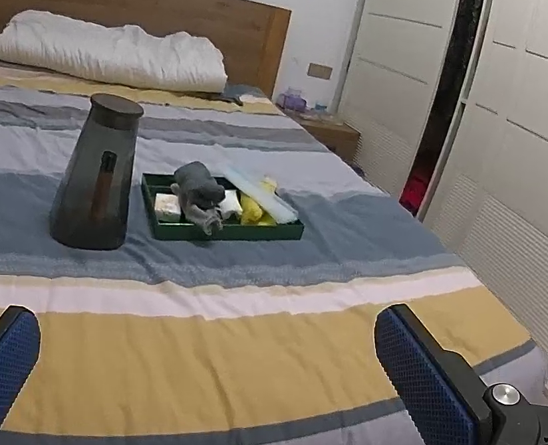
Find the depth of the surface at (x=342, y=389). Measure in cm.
approx. 54.3 centimeters
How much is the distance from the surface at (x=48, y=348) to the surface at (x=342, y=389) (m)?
approx. 0.386 meters
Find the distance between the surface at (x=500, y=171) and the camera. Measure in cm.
approx. 165.3 centimeters
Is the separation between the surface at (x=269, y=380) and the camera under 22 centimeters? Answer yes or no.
no
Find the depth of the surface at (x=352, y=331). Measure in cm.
approx. 66.6 centimeters
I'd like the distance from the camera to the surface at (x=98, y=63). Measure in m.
approx. 1.570 meters
